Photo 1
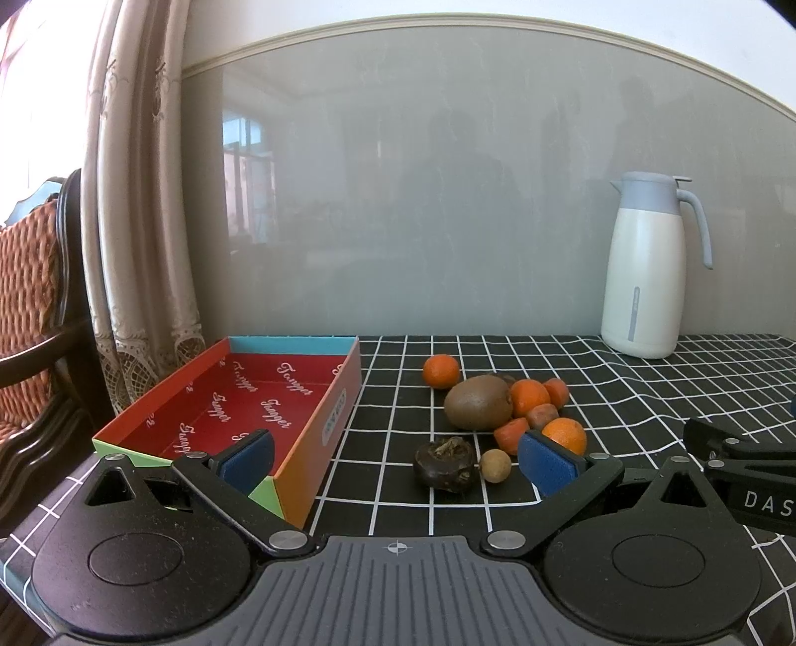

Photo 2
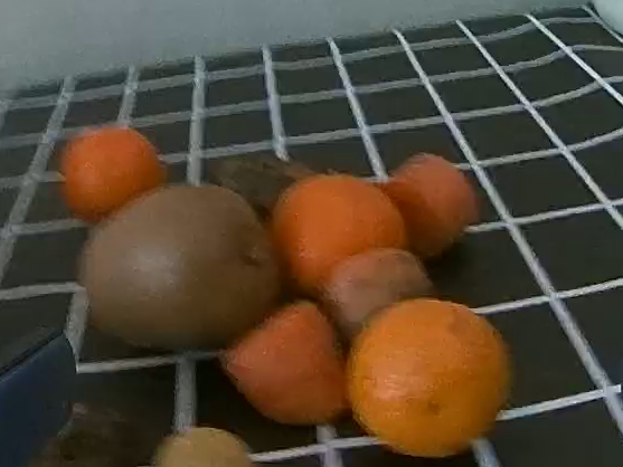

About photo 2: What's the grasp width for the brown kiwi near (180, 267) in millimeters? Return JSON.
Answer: {"result_mm": 58}
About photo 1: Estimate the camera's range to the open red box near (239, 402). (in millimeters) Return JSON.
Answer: {"result_mm": 376}
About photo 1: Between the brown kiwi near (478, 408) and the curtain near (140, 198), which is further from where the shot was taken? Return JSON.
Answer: {"result": "curtain"}
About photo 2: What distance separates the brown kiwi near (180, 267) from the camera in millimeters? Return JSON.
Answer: {"result_mm": 222}
